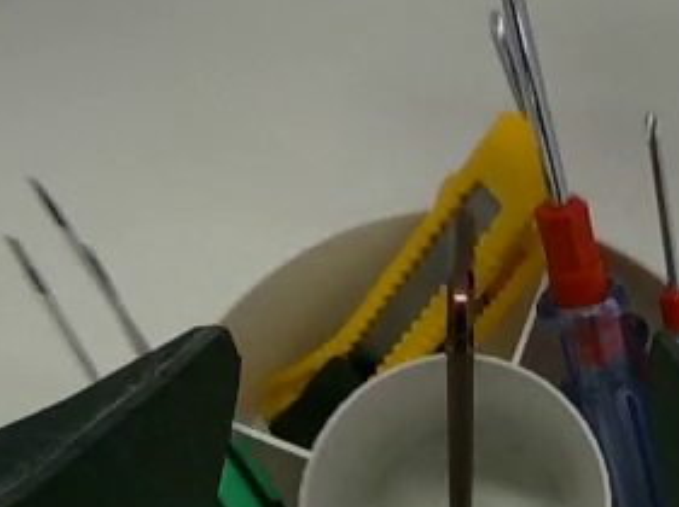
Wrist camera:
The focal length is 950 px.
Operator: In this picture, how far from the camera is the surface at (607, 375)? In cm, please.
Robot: 20 centimetres
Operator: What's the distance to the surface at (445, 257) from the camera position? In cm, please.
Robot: 22 centimetres
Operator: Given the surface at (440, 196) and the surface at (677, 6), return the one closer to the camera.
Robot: the surface at (440, 196)
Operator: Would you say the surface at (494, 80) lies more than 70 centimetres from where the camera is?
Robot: nope
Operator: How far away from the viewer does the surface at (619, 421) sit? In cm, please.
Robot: 20 centimetres
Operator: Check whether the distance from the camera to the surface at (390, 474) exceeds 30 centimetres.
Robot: nope
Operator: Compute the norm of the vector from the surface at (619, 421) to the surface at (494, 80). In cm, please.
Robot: 18 centimetres
